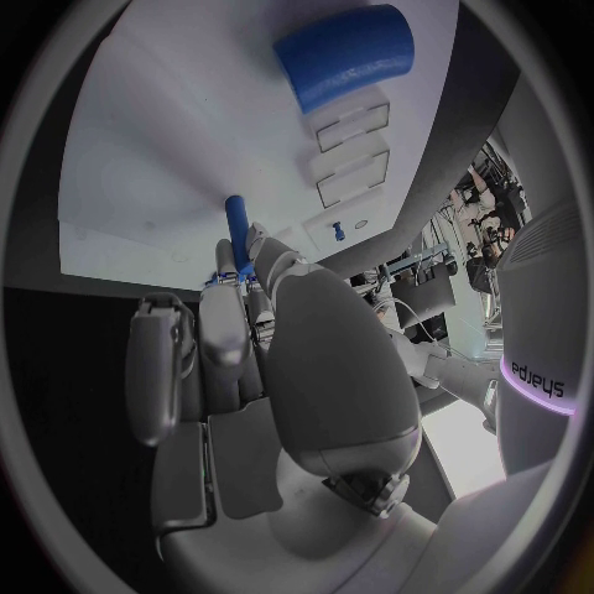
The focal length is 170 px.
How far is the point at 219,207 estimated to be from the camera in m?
0.132

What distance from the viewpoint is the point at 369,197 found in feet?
0.594

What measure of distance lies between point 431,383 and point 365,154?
511 mm

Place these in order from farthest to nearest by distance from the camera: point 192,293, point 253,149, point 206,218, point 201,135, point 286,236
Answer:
point 192,293
point 286,236
point 206,218
point 253,149
point 201,135

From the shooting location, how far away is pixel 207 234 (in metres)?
0.162

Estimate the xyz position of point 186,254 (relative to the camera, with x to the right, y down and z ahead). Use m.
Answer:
(-0.135, -0.043, 0.183)

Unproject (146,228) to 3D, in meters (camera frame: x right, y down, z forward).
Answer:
(-0.124, -0.046, 0.105)

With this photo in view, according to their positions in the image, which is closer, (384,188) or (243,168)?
(243,168)

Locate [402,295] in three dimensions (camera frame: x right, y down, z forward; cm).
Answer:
(98.9, -0.8, 130.2)

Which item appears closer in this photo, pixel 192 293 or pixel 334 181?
pixel 334 181

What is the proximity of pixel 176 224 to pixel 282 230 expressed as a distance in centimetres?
12.8

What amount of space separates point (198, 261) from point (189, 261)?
0.041 ft

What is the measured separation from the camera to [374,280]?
168.0 centimetres

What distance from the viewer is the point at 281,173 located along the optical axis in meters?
0.128

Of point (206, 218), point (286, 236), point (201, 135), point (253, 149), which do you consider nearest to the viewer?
point (201, 135)

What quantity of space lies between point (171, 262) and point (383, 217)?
13.15 inches

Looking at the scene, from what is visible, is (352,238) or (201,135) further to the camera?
(352,238)

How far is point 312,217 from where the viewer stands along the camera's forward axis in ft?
0.671

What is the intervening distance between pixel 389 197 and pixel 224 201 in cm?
21.3

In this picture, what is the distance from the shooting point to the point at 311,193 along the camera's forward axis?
0.163 meters

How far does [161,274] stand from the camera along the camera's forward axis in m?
0.202

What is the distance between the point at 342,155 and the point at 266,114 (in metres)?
0.061

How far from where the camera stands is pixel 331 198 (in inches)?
5.76
